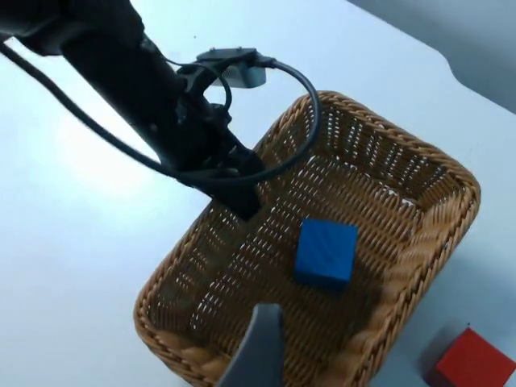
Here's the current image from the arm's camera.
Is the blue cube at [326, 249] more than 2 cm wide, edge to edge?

Yes

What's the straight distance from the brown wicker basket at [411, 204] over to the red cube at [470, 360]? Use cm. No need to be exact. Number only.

17

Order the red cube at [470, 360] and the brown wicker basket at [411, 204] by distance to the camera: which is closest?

red cube

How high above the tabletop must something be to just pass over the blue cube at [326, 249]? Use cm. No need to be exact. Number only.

6

